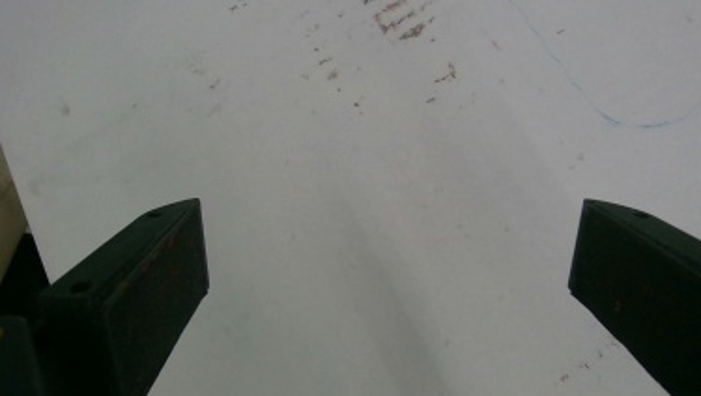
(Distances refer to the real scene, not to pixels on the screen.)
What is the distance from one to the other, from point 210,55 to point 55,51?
9.5 centimetres

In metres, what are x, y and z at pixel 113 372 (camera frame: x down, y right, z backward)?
(0.027, -0.036, -0.061)

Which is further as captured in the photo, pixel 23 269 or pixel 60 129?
pixel 23 269

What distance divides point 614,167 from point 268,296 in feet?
0.632

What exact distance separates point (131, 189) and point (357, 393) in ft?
0.520

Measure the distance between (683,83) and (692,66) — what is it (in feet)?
0.040

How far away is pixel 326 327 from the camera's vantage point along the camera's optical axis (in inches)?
7.88

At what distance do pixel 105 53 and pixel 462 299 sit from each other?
9.69 inches

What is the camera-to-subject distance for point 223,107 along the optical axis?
0.228 m

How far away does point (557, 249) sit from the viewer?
0.673ft

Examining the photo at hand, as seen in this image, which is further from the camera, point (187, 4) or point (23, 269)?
point (23, 269)

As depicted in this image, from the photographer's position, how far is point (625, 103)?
222 mm

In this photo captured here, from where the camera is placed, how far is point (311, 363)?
0.197 m

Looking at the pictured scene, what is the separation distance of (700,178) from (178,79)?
0.948 ft

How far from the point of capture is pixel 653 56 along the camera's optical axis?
22.7 centimetres

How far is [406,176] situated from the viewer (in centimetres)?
21.6

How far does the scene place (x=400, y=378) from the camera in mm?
194

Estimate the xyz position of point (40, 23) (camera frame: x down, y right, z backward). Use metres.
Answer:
(-0.107, -0.190, -0.244)

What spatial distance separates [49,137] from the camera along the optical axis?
0.743ft

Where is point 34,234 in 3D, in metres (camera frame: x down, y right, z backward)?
(0.020, -0.169, -0.214)
